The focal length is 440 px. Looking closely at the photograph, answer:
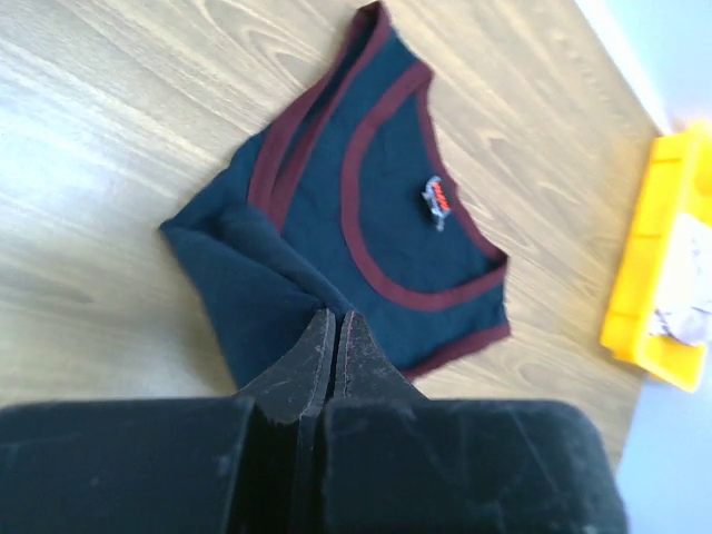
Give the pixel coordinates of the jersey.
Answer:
[378,189]

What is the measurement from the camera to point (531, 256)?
0.517m

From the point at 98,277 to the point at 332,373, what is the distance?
235mm

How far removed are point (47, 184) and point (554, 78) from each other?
51.6cm

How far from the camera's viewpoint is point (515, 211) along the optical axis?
49.2 centimetres

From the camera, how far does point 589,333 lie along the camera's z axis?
2.006 ft

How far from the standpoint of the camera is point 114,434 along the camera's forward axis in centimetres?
3.3

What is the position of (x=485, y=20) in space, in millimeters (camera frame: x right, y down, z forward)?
(127, -254, 433)

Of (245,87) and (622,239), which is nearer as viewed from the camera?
(245,87)

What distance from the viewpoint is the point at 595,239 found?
0.596 metres

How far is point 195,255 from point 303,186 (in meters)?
0.109

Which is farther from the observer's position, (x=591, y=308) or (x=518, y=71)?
(x=591, y=308)

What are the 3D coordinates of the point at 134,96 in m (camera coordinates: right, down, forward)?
(-0.141, -0.111, 0.269)

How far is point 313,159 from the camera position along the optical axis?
1.111 feet

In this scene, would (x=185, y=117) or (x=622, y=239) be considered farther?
(x=622, y=239)

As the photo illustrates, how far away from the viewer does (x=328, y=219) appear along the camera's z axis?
353mm

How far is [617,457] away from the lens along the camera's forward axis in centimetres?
71.2

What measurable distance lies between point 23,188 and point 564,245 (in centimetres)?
54.9
